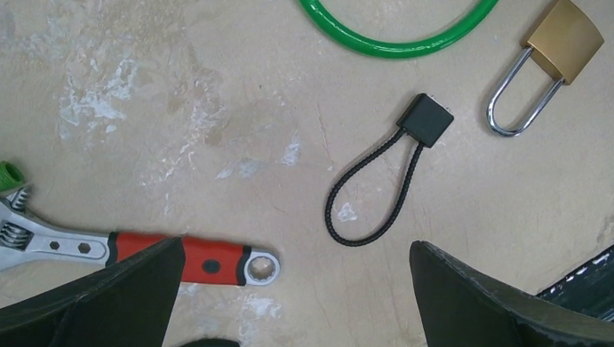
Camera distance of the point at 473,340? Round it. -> ~9 centimetres
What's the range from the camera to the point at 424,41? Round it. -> ~30 centimetres
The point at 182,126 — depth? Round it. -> ~30 centimetres
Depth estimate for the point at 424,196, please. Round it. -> ~33 centimetres
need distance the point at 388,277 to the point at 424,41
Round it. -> ~20 centimetres
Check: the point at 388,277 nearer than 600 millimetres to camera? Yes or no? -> Yes
